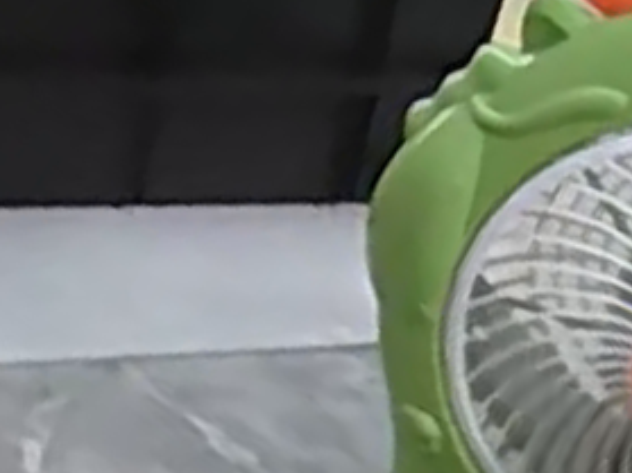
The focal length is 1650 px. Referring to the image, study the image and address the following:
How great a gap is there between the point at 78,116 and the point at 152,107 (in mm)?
41

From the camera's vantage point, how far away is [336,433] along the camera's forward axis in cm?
77.7

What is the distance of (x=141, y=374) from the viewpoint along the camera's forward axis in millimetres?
783

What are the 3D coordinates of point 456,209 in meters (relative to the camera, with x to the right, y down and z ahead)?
(0.051, -0.010, 0.619)

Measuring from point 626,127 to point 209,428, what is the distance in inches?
10.13

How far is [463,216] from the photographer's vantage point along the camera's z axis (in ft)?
2.027

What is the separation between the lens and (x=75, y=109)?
2.809ft

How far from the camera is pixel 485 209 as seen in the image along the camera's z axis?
61.5 centimetres

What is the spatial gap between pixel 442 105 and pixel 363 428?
0.214 meters

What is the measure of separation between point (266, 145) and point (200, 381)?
0.174 meters

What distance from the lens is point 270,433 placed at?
766mm

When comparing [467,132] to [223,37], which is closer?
[467,132]

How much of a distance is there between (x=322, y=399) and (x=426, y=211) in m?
0.199

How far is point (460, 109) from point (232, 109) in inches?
11.51

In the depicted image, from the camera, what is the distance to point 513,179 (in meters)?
0.609

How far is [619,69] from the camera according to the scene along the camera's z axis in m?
0.590

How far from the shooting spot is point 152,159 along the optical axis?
0.893 m

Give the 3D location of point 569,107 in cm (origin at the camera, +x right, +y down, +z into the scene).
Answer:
(8.9, -4.6, 59.8)

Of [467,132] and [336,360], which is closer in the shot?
[467,132]

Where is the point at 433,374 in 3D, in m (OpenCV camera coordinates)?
(0.044, 0.053, 0.646)
